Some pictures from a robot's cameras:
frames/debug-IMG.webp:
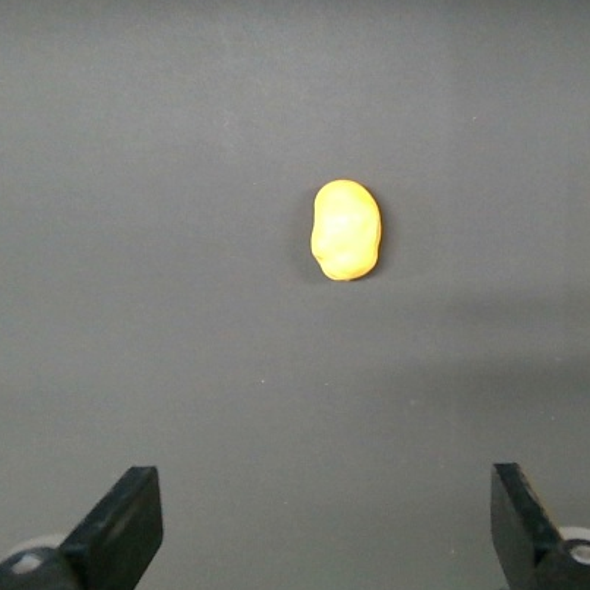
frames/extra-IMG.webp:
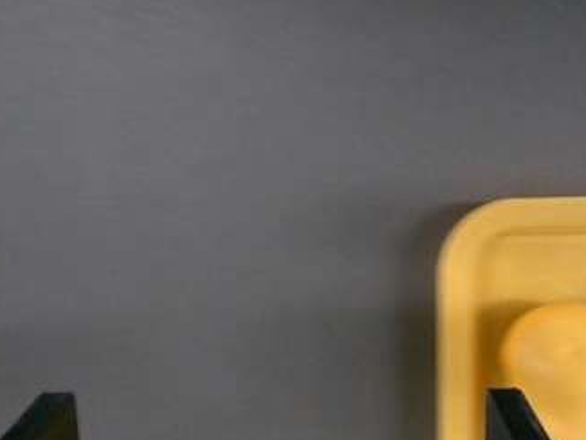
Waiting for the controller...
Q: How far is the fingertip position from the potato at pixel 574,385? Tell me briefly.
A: I'd put it at 22.4 centimetres.
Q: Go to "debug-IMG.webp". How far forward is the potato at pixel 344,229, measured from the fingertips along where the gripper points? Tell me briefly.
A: Close to 36.3 centimetres.
